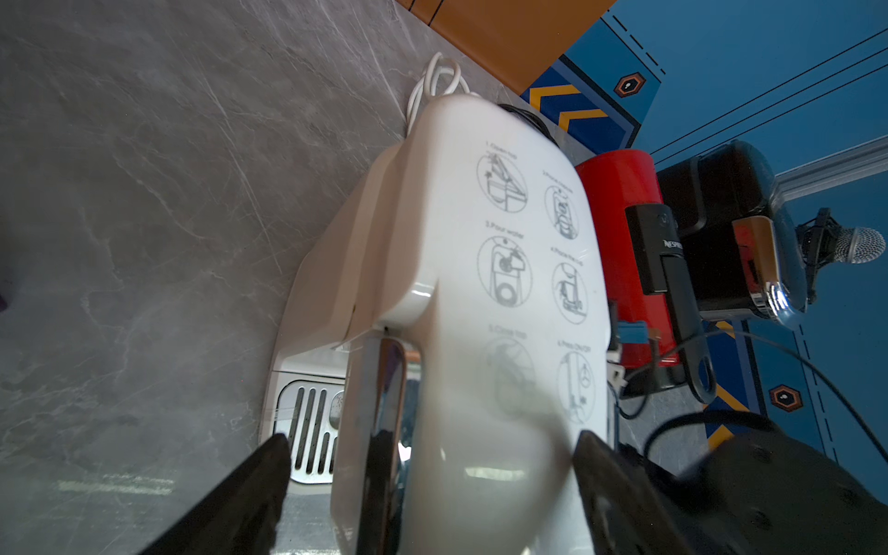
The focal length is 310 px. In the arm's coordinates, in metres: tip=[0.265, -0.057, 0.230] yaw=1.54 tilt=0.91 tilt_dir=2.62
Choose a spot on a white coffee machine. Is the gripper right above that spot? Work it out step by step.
White coffee machine: pixel (436, 394)
Going straight down, the gripper lands at: (434, 448)
Gap right in the picture ≈ -0.006 m
Gap up in the picture ≈ 0.015 m
Picture right, in the arm's axes = (cos(yaw), sin(yaw)) = (cos(1.54), sin(1.54)) = (0.031, 1.000)
Picture up, in the arm's axes = (-sin(yaw), cos(yaw)) = (-1.000, 0.031)
Move = gap right × picture right + gap up × picture up = -0.006 × (0.031, 1.000) + 0.015 × (-1.000, 0.031) = (-0.015, -0.006) m
New position = tip + move = (0.265, -0.057) + (-0.015, -0.006) = (0.250, -0.063) m
Distance to move = √((-0.015)² + (-0.006)²) = 0.016 m
Lined up (within 0.02 m)? 0.016 < 0.02, so yes
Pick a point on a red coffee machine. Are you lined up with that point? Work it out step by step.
Red coffee machine: pixel (639, 245)
Going straight down, the gripper lands at: (434, 448)
Gap right in the picture ≈ 0.219 m
Gap up in the picture ≈ 0.118 m
Picture right, in the arm's axes = (cos(yaw), sin(yaw)) = (cos(1.54), sin(1.54)) = (0.031, 1.000)
Picture up, in the arm's axes = (-sin(yaw), cos(yaw)) = (-1.000, 0.031)
Move = gap right × picture right + gap up × picture up = 0.219 × (0.031, 1.000) + 0.118 × (-1.000, 0.031) = (-0.111, 0.223) m
New position = tip + move = (0.265, -0.057) + (-0.111, 0.223) = (0.154, 0.166) m
Distance to move = √((-0.111)² + 0.223²) = 0.249 m
Lined up (within 0.02 m)? 0.249 ≥ 0.02, so no
